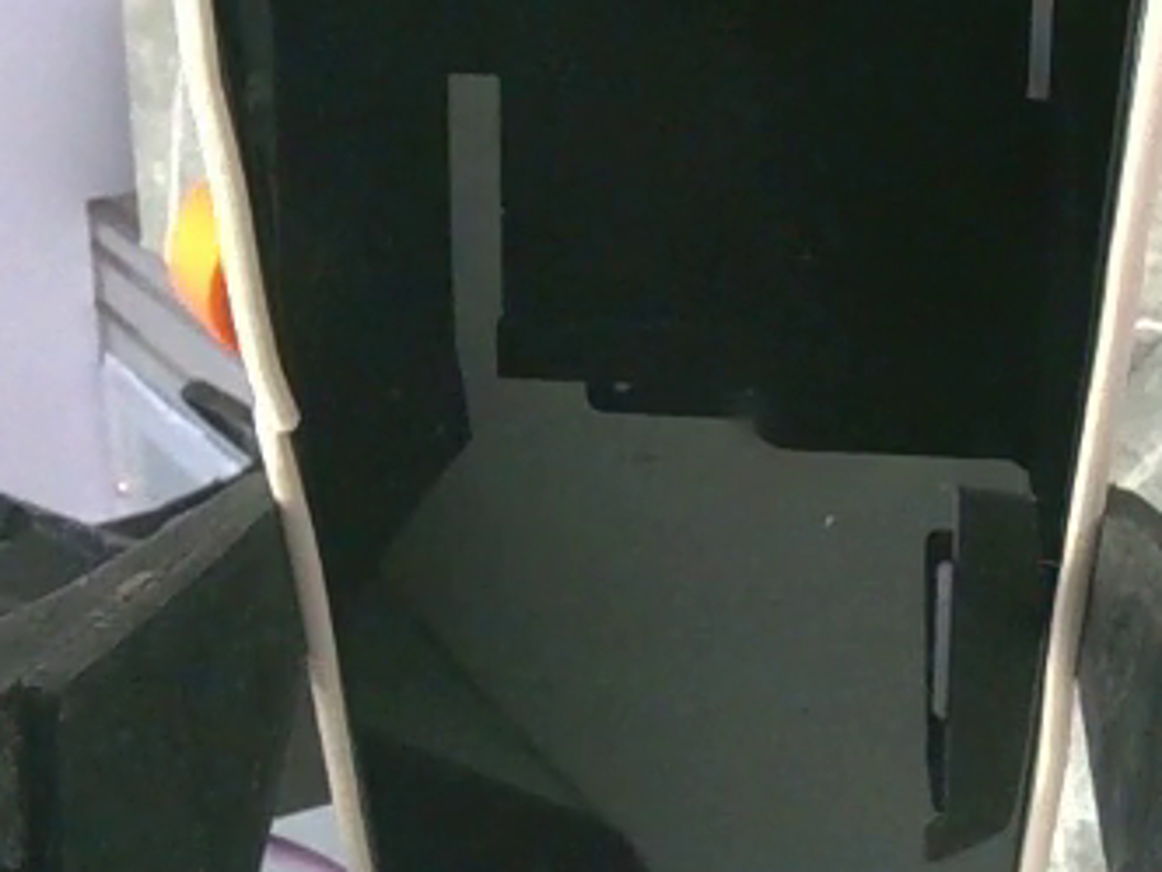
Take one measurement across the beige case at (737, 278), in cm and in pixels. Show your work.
Actual size ≈ 7.3 cm
Edges: (229, 278), (1139, 278)
Size in pixels = 1139 − 229 = 910 px
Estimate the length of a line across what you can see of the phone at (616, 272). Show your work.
Actual size ≈ 7.3 cm
Edges: (229, 263), (1135, 285)
Size in pixels = √((1135 − 229)² + (285 − 263)²) = 906 px
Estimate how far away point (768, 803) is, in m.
0.15
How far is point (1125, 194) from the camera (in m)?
0.12
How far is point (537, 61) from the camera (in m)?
0.12
